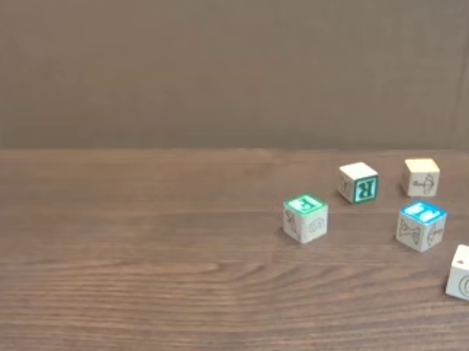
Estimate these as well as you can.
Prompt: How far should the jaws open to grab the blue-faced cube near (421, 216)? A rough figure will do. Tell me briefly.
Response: The blue-faced cube near (421, 216) is approximately 4 cm in width.

